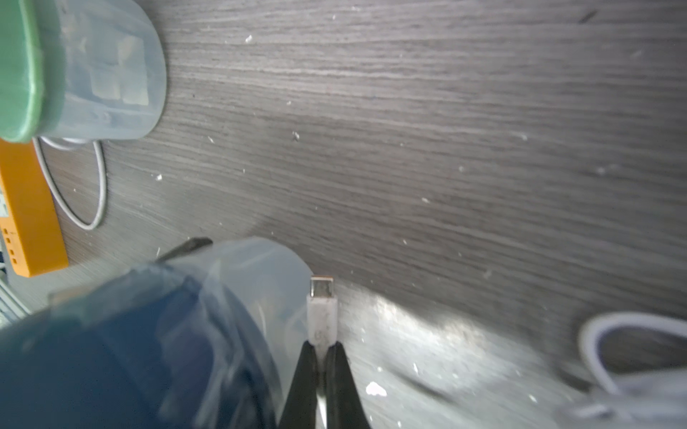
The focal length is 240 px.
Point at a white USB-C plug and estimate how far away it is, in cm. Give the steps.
Position in the image: (322, 308)
Edge pixels: (307, 319), (338, 318)
Size in pixels = √((338 - 307)² + (319 - 318)²) = 31 px
Real size ≈ 1.0 cm
Distance from the camera = focal length · real size / size in pixels = 240 · 1.0 / 31 = 7.7 cm
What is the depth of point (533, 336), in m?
0.092
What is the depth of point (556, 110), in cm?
7.8
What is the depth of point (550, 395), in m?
0.093
